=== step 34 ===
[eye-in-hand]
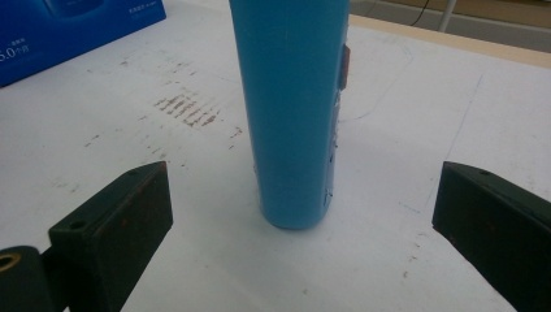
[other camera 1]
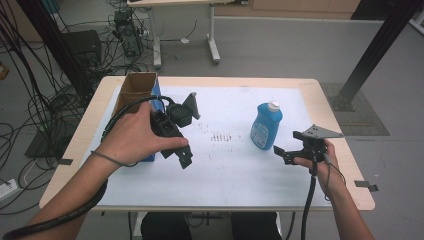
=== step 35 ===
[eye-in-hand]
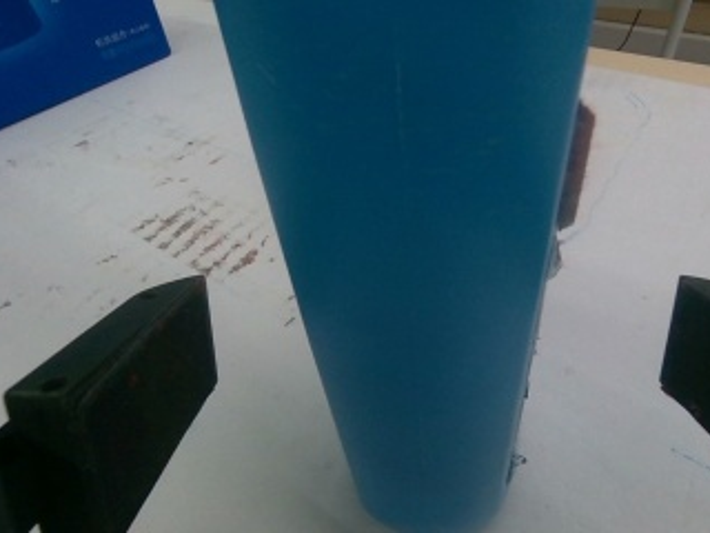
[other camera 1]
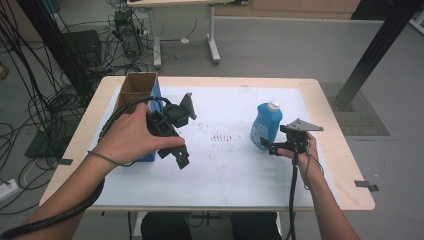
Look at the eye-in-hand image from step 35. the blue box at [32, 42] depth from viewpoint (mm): 345
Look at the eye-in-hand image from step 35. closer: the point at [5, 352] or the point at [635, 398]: point at [635, 398]
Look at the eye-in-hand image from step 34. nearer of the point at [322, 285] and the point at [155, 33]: point at [322, 285]
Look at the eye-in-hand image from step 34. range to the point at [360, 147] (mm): 242
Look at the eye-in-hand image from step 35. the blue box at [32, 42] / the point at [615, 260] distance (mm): 392
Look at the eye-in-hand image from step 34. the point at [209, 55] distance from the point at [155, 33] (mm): 121
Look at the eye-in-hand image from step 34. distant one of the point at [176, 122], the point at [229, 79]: point at [229, 79]
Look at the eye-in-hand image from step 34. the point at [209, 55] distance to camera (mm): 365
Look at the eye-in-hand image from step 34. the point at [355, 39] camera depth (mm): 373
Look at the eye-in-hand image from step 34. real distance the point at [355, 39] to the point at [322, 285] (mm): 318
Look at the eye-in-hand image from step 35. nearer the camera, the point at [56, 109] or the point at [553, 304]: point at [553, 304]
